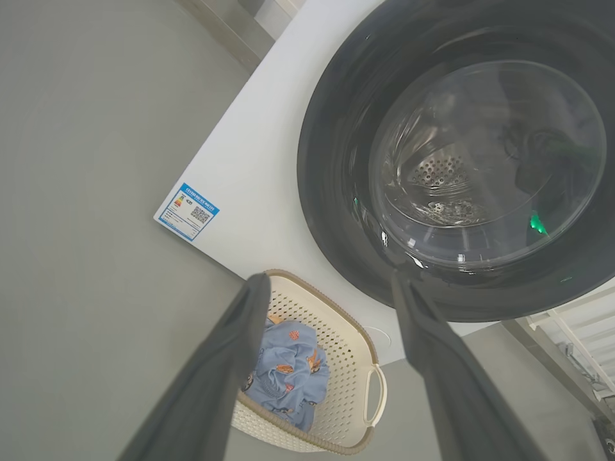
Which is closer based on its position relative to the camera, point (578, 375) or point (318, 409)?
point (318, 409)

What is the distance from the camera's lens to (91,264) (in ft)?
1.56

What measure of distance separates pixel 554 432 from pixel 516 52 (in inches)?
67.95

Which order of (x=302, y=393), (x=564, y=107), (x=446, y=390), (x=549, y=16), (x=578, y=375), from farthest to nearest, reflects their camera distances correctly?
(x=578, y=375) > (x=302, y=393) > (x=564, y=107) > (x=549, y=16) > (x=446, y=390)

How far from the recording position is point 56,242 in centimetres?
46.1

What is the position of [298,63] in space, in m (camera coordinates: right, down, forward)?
(-0.010, -0.187, 0.354)

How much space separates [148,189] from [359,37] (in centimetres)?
45.9

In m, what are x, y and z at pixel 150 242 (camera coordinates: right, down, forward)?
(-0.257, 0.021, 0.550)

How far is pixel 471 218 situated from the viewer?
0.47 m

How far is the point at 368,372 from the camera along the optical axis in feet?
1.83

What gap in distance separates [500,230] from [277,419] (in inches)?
16.06

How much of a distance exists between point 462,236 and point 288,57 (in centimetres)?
36.3

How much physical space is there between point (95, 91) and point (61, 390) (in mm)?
531

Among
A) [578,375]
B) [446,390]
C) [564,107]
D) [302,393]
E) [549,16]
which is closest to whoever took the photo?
[446,390]

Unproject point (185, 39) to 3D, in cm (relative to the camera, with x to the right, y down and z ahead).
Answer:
(-35.5, -55.7, 94.0)

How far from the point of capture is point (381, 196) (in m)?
0.45

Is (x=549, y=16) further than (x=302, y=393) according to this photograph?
No

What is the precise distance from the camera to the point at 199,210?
0.52 meters

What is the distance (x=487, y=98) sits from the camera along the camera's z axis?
356 millimetres

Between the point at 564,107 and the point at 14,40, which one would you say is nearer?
the point at 564,107

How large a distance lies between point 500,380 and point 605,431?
4.778 feet

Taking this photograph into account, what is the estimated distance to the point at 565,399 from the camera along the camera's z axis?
1.65 meters

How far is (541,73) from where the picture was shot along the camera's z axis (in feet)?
1.03
